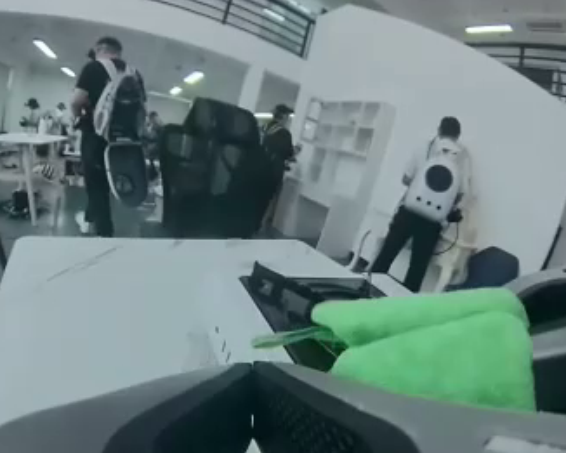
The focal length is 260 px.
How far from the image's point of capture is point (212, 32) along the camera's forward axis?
10.630 feet

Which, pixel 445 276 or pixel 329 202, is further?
pixel 329 202

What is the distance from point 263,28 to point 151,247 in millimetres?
4524

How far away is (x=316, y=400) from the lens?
7.1 centimetres

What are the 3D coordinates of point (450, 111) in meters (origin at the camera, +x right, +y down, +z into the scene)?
(1.678, -1.126, 2.308)

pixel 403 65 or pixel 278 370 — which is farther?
pixel 403 65

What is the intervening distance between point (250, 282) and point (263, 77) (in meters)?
4.380

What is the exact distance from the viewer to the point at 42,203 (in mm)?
2065

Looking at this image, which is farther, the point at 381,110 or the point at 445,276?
the point at 381,110

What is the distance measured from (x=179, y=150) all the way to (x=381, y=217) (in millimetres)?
2211

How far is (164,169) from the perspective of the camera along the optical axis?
985 millimetres

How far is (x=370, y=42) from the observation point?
3.033 m

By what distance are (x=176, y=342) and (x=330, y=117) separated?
3596 mm

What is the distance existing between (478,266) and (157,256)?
7.947 ft

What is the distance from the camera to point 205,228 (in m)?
1.138

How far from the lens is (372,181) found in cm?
296.2

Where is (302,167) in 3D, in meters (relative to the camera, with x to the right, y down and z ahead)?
(0.295, -0.854, 3.762)

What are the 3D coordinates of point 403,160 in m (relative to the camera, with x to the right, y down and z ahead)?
(1.309, -0.709, 2.714)

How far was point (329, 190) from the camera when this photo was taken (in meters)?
3.118

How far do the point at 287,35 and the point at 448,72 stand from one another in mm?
2832

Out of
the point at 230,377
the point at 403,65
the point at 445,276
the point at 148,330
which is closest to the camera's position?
the point at 230,377

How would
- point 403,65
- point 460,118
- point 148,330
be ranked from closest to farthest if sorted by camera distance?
point 148,330
point 460,118
point 403,65

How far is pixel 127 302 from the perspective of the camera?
0.970ft
